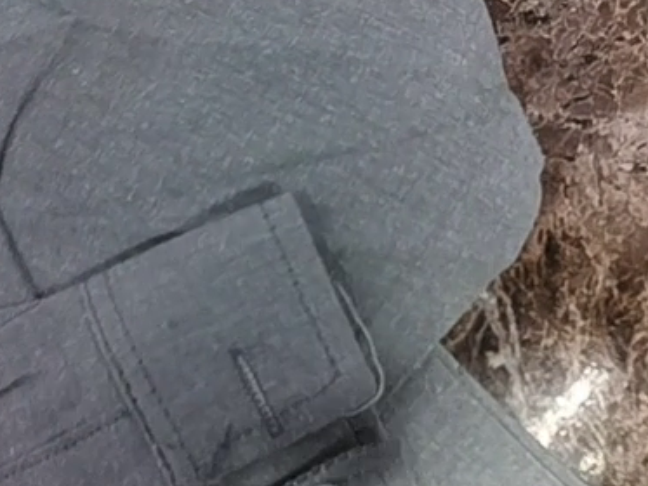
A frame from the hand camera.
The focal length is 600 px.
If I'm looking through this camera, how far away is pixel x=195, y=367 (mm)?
about 123 mm

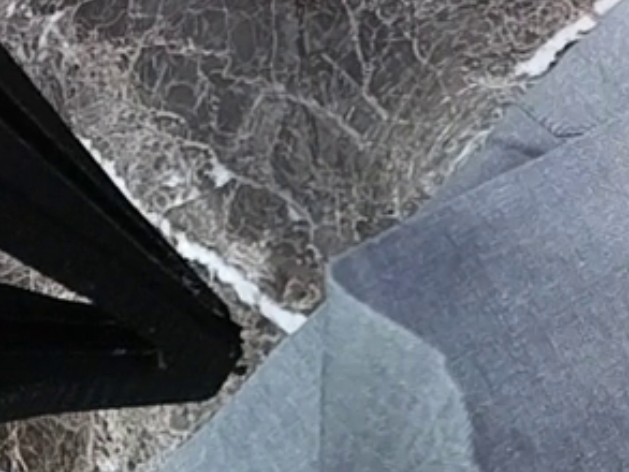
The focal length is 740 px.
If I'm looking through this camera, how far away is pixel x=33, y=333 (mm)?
about 134 mm

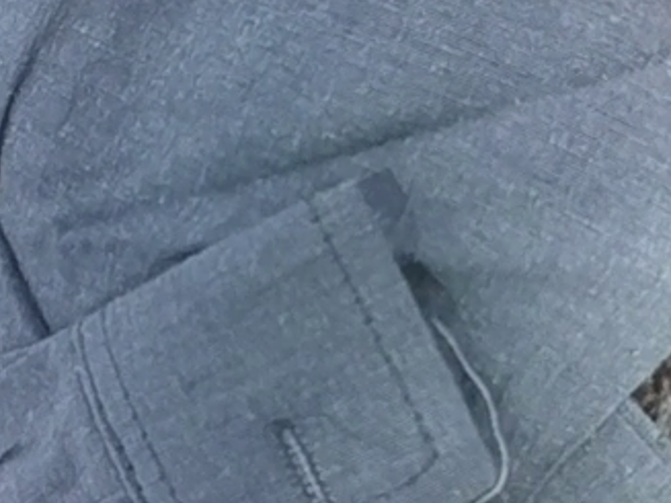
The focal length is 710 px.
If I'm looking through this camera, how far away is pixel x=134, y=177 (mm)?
about 109 mm

